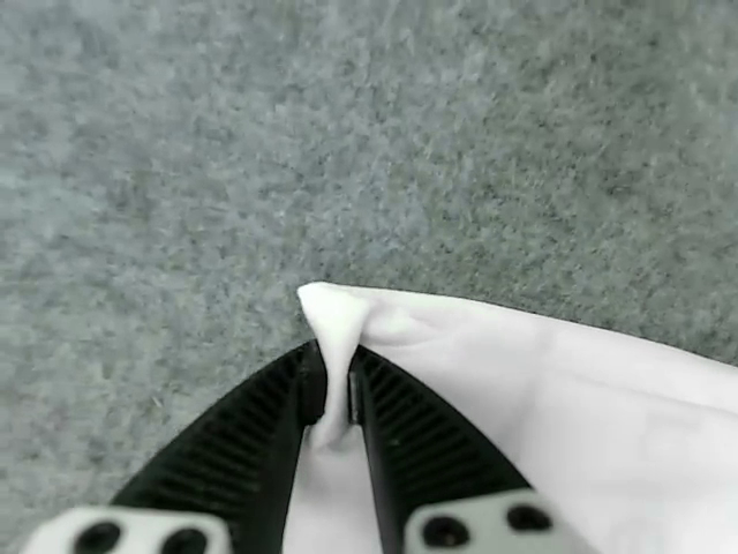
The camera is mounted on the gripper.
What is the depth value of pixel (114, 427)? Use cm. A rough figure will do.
Maybe 15 centimetres.
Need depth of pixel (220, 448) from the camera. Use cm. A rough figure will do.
Pixel (220, 448) sits about 9 centimetres away.
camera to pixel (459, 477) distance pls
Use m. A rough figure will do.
I'd say 0.08 metres.
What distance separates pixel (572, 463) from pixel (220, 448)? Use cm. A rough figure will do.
approx 10 centimetres
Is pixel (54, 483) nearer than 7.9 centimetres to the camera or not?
No
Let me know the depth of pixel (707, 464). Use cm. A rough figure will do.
I'd say 14 centimetres.
